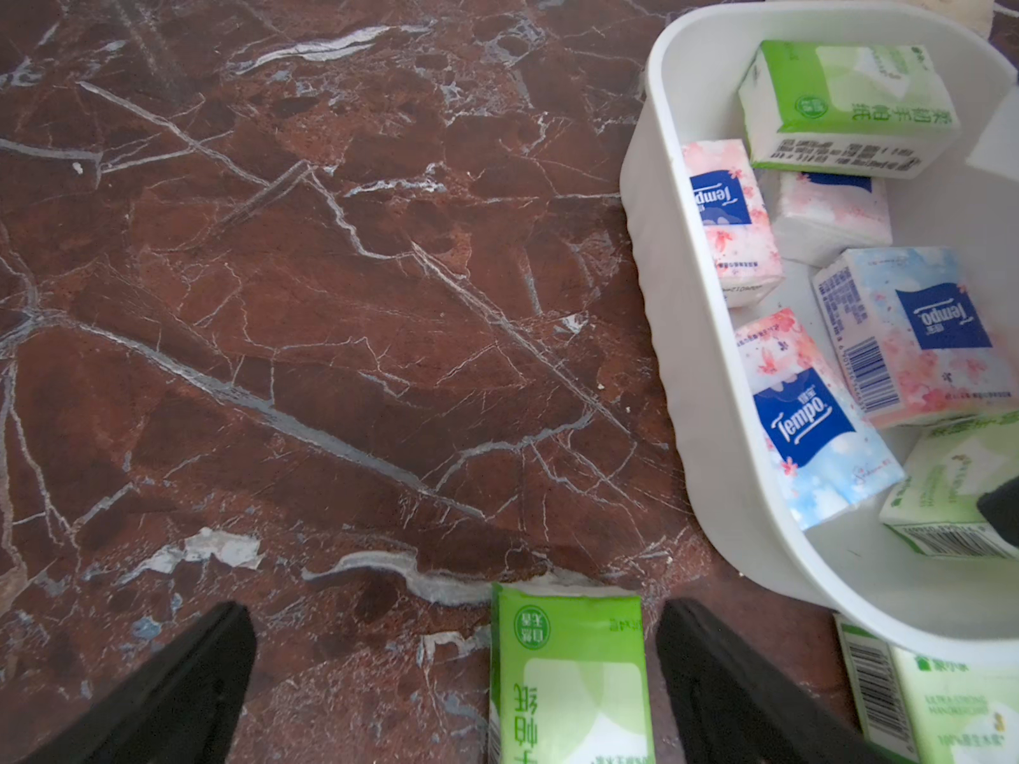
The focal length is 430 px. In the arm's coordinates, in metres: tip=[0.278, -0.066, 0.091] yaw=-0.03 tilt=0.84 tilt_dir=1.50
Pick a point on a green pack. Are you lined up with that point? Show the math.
Green pack: pixel (942, 712)
Going straight down, the gripper lands at: (444, 592)
Error right in the image ≈ 0.163 m
Error up in the image ≈ -0.032 m
Image right, in the arm's axes = (cos(yaw), sin(yaw)) = (cos(-0.03), sin(-0.03)) = (1.000, -0.030)
Image up, in the arm's axes = (-sin(yaw), cos(yaw)) = (0.030, 1.000)
Move = error right * image right + error up * image up = 0.163 * (1.000, -0.030) + (-0.032) * (0.030, 1.000) = (0.162, -0.037) m
Goal = tip + move = (0.278, -0.066) + (0.162, -0.037) = (0.440, -0.103) m
Distance to move = sqrt(0.162^2 + (-0.037)^2) = 0.166 m
Lined up (within 0.02 m)? 0.166 >= 0.02, so no
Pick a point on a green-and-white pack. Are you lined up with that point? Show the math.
Green-and-white pack: pixel (849, 109)
Going straight down, the gripper lands at: (444, 592)
Error right in the image ≈ 0.169 m
Error up in the image ≈ 0.178 m
Image right, in the arm's axes = (cos(yaw), sin(yaw)) = (cos(-0.03), sin(-0.03)) = (1.000, -0.030)
Image up, in the arm's axes = (-sin(yaw), cos(yaw)) = (0.030, 1.000)
Move = error right * image right + error up * image up = 0.169 * (1.000, -0.030) + 0.178 * (0.030, 1.000) = (0.174, 0.173) m
Goal = tip + move = (0.278, -0.066) + (0.174, 0.173) = (0.452, 0.107) m
Distance to move = sqrt(0.174^2 + 0.173^2) = 0.245 m
Lined up (within 0.02 m)? 0.245 >= 0.02, so no
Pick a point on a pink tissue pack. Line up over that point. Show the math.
Pink tissue pack: pixel (734, 218)
Going straight down, the gripper lands at: (444, 592)
Error right in the image ≈ 0.131 m
Error up in the image ≈ 0.148 m
Image right, in the arm's axes = (cos(yaw), sin(yaw)) = (cos(-0.03), sin(-0.03)) = (1.000, -0.030)
Image up, in the arm's axes = (-sin(yaw), cos(yaw)) = (0.030, 1.000)
Move = error right * image right + error up * image up = 0.131 * (1.000, -0.030) + 0.148 * (0.030, 1.000) = (0.135, 0.144) m
Goal = tip + move = (0.278, -0.066) + (0.135, 0.144) = (0.413, 0.078) m
Distance to move = sqrt(0.135^2 + 0.144^2) = 0.197 m
Lined up already (within 0.02 m)? 0.197 >= 0.02, so no
